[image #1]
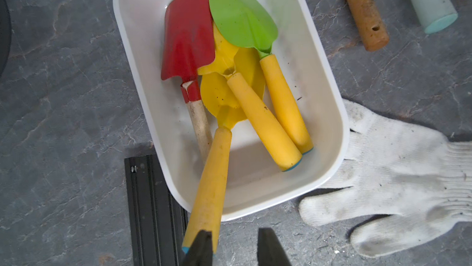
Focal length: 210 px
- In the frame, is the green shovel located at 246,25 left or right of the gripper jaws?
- Right.
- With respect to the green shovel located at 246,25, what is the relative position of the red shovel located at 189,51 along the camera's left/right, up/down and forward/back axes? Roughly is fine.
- Left by 60mm, down by 23mm, forward by 5mm.
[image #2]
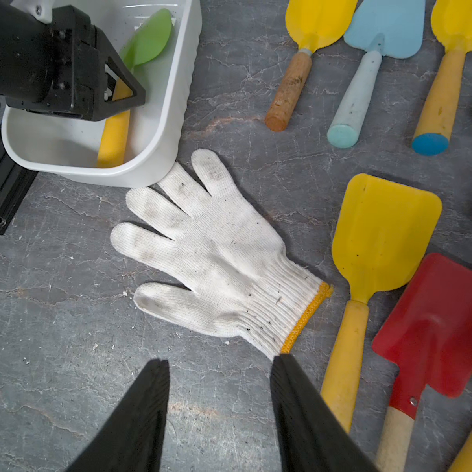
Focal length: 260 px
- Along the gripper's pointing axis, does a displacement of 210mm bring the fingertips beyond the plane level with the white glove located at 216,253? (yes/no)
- Yes.
